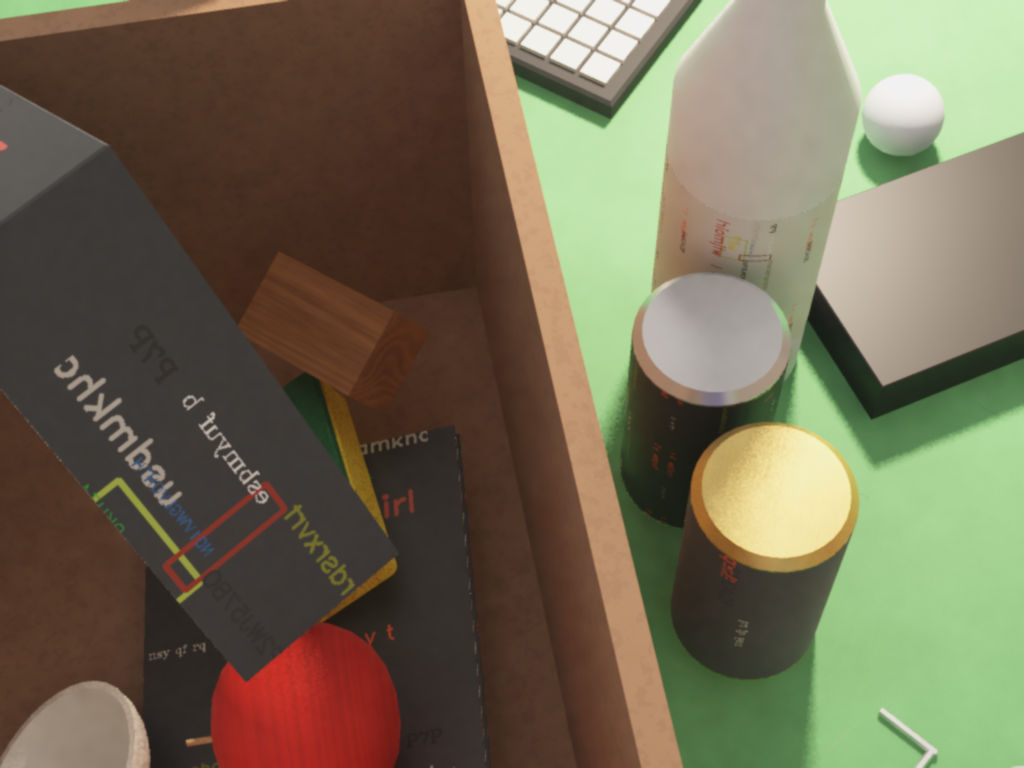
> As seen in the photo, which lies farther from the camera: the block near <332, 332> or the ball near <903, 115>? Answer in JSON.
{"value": "ball"}
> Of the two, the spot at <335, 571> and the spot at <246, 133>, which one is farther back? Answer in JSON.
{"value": "spot at <246, 133>"}
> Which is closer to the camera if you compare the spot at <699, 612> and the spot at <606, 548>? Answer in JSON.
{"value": "spot at <606, 548>"}
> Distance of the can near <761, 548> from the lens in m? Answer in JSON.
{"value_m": 0.631}
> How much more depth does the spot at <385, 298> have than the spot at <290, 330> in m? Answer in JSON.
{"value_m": 0.112}
